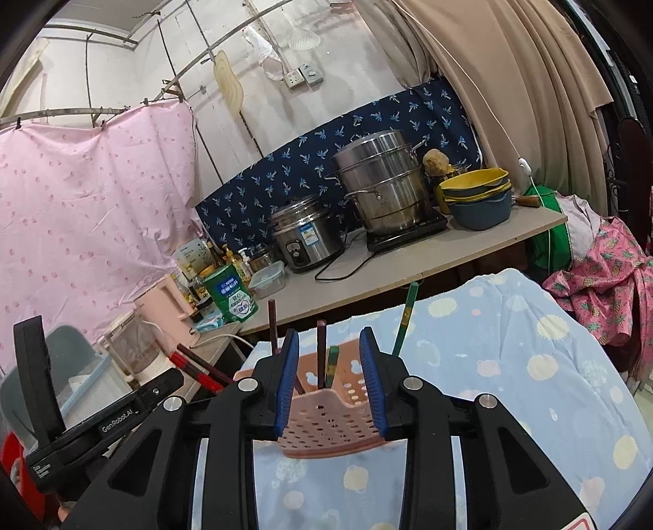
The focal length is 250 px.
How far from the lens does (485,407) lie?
0.060 meters

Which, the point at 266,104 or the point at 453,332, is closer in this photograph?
the point at 453,332

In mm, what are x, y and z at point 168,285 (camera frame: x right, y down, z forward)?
(-496, 37, 673)

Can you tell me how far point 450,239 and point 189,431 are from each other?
2.497 ft

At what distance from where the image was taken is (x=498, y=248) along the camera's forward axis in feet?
1.754

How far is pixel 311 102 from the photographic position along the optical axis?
3.403 ft

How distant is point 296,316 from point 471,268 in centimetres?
52.9

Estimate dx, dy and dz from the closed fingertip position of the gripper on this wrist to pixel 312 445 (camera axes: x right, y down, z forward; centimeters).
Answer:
(-2.2, 18.6, 14.5)

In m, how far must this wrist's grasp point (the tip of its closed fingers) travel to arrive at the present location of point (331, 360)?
0.068

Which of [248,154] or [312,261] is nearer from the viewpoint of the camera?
[312,261]

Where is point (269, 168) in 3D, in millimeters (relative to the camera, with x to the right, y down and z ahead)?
(-276, -497, 1097)

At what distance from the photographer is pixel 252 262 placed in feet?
3.777

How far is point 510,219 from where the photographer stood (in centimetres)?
61.4

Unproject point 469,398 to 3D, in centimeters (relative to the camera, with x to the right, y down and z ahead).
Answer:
(18.8, 16.6, 26.8)

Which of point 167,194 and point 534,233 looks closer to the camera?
point 534,233

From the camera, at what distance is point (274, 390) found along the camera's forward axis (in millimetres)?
78

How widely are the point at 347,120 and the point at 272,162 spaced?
40.0 centimetres

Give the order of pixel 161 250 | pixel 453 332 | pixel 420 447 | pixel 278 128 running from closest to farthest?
1. pixel 420 447
2. pixel 453 332
3. pixel 161 250
4. pixel 278 128

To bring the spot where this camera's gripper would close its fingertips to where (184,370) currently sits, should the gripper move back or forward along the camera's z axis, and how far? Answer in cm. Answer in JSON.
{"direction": "forward", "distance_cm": 10.7}

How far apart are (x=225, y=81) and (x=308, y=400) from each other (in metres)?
1.258

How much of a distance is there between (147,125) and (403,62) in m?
1.268

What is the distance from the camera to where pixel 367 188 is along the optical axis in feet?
2.402

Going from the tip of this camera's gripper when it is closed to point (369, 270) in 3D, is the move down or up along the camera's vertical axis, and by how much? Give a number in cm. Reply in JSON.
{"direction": "up", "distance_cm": 4.8}

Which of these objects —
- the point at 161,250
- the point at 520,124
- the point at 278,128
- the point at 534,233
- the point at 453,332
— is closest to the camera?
the point at 453,332

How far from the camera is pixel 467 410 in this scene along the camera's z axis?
66mm

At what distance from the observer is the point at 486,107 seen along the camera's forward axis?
701 millimetres

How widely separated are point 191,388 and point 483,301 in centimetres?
66.9
